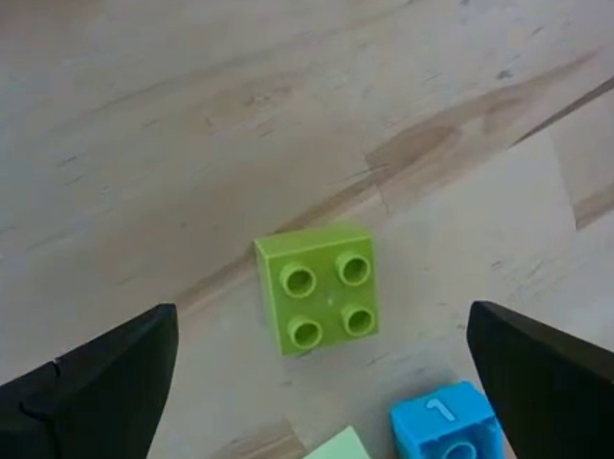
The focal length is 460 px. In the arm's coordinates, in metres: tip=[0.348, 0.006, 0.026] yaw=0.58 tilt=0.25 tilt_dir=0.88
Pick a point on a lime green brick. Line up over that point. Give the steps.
Lime green brick: at (316, 288)
Going straight down, the gripper lands at: (305, 291)
Gap right in the picture ≈ 0.004 m
Gap up in the picture ≈ 0.000 m
Picture right, in the arm's axes = (cos(yaw), sin(yaw)) = (cos(0.58), sin(0.58)) = (0.836, 0.548)
Picture up, in the arm's axes = (-sin(yaw), cos(yaw)) = (-0.548, 0.836)
Move = gap right · picture right + gap up · picture up = 0.004 · (0.836, 0.548) + 0.000 · (-0.548, 0.836) = (0.003, 0.002) m
Target = tip + move = (0.348, 0.006) + (0.003, 0.002) = (0.351, 0.008) m
Length of the move = √(0.003² + 0.002²) = 0.004 m
Lined up before moving (within 0.02 m)? 0.004 < 0.02, so yes
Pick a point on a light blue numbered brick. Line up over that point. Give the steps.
Light blue numbered brick: at (451, 434)
Going straight down, the gripper lands at: (305, 291)
Gap right in the picture ≈ 0.053 m
Gap up in the picture ≈ -0.058 m
Picture right, in the arm's axes = (cos(yaw), sin(yaw)) = (cos(0.58), sin(0.58)) = (0.836, 0.548)
Picture up, in the arm's axes = (-sin(yaw), cos(yaw)) = (-0.548, 0.836)
Move = gap right · picture right + gap up · picture up = 0.053 · (0.836, 0.548) + (-0.058) · (-0.548, 0.836) = (0.076, -0.019) m
Target = tip + move = (0.348, 0.006) + (0.076, -0.019) = (0.424, -0.013) m
Length of the move = √(0.076² + (-0.019)²) = 0.078 m
Lined up before moving (within 0.02 m)? 0.078 ≥ 0.02, so no
